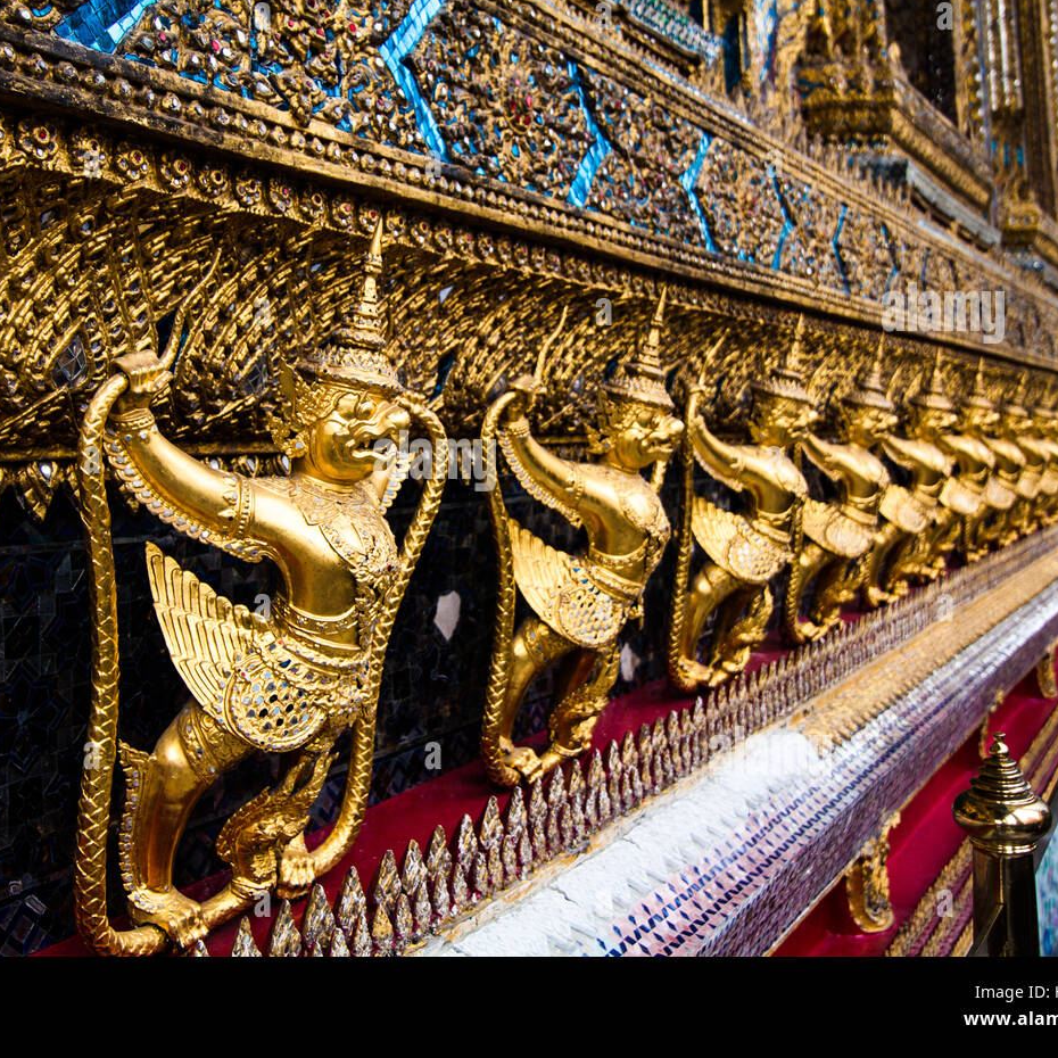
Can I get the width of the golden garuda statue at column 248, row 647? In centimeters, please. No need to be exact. Around 37cm.
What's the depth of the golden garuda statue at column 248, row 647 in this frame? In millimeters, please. Around 1549mm.
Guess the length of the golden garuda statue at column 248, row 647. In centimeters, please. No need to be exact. Around 94cm.
